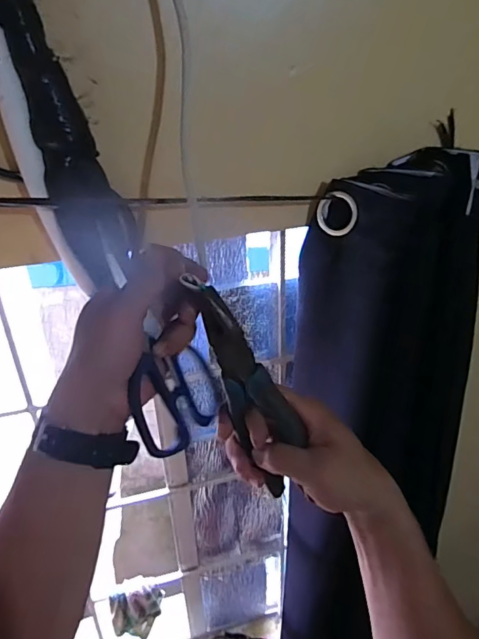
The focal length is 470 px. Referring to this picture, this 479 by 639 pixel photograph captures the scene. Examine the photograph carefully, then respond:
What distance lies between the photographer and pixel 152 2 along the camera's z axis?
1.483ft

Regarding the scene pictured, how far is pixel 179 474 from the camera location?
2.764 ft

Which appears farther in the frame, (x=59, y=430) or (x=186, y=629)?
(x=186, y=629)

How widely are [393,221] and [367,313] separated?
119 millimetres

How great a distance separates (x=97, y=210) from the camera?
49.2cm

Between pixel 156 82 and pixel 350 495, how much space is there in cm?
43.6

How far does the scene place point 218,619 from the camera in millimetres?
1081

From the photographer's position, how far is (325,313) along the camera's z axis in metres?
0.616

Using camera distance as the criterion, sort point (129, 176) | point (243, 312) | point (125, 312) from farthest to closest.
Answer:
point (243, 312) → point (129, 176) → point (125, 312)

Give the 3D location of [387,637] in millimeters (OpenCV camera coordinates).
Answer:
(113, 243, 370)

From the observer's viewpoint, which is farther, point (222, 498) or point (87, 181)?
point (222, 498)

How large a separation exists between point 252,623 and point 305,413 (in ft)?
3.148

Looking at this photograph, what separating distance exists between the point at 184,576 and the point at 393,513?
735mm

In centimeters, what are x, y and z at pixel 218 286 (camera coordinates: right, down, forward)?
(-3.1, -5.0, 70.2)

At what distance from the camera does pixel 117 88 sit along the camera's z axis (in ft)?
1.574

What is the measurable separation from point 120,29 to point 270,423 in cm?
40.4

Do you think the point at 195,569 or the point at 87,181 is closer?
the point at 87,181

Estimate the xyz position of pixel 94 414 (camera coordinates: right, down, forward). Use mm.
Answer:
(-105, 68, 339)

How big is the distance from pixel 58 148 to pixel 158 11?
169 millimetres

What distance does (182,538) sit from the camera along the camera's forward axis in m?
0.918

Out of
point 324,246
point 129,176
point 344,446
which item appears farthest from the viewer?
point 324,246

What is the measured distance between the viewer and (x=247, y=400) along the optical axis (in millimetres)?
369

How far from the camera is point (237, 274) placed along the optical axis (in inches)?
27.68
